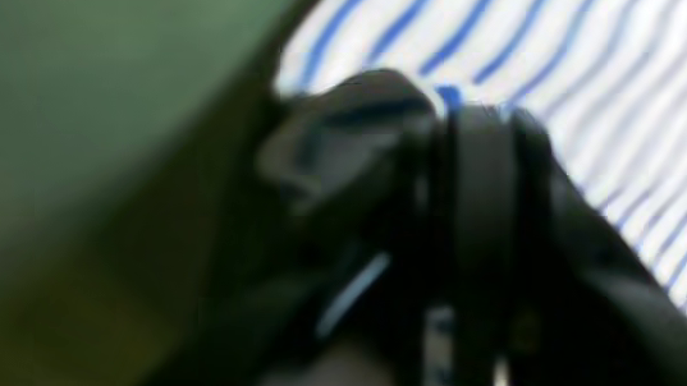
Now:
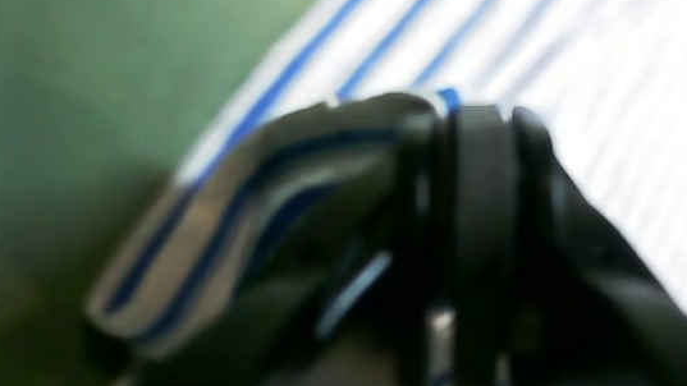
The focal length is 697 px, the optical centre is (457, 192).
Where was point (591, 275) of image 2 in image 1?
on the gripper
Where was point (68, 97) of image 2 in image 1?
out of view
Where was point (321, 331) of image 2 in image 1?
on the gripper
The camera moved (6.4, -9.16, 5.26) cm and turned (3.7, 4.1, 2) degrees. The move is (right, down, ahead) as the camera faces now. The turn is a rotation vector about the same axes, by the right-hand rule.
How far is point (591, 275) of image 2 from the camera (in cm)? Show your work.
In image 1: it moves with the camera, so can't triangulate
Depth ≈ 8.2 cm
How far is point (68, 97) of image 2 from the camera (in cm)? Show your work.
In image 1: out of view, so can't triangulate
Depth ≈ 16.2 cm
